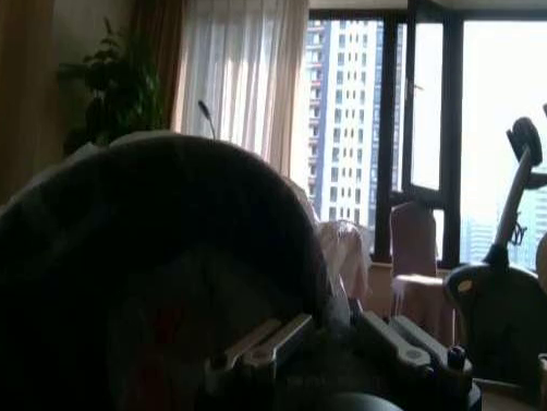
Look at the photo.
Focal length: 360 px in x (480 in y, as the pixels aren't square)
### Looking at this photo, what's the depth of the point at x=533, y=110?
299.0 cm

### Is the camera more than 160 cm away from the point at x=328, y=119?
Yes

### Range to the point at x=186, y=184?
22.7 cm

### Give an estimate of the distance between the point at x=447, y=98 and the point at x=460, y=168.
51.9 cm

